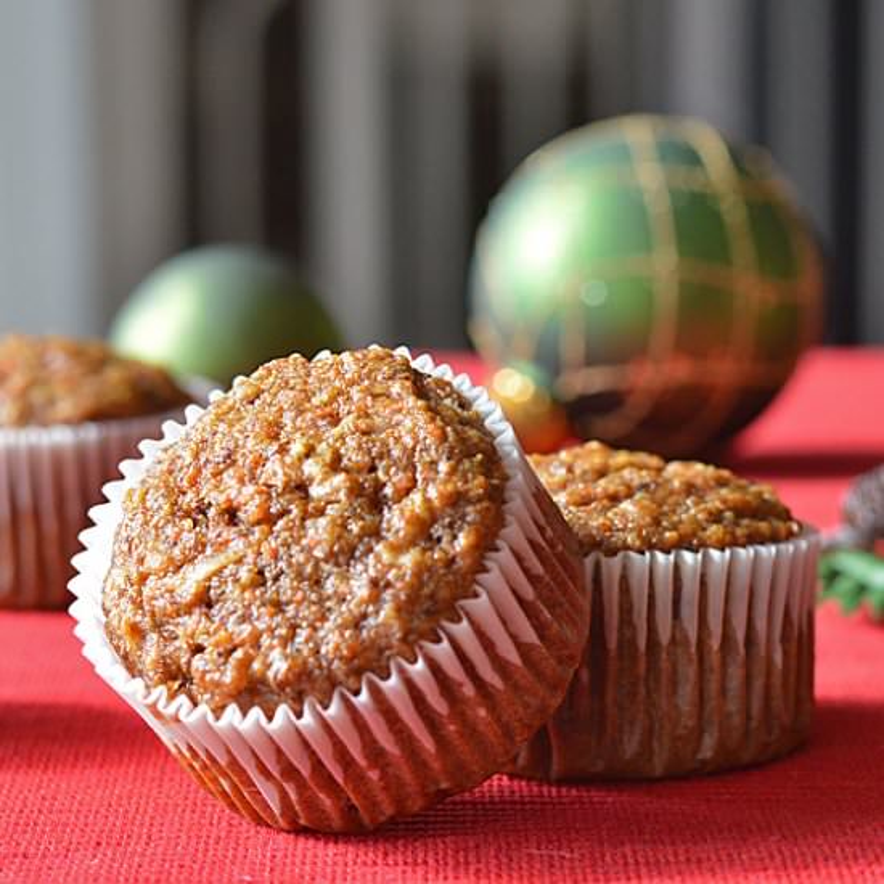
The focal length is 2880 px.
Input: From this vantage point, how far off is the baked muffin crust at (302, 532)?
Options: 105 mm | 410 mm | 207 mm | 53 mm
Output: 410 mm
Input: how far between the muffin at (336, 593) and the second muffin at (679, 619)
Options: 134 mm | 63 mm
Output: 63 mm
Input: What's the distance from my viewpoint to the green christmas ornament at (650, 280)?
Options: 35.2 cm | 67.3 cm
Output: 67.3 cm
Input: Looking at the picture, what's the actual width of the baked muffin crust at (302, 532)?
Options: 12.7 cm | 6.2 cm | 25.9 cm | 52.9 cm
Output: 6.2 cm
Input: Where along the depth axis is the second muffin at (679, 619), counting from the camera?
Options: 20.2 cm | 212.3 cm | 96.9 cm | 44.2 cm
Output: 44.2 cm
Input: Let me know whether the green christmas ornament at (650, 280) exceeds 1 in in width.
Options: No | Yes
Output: Yes
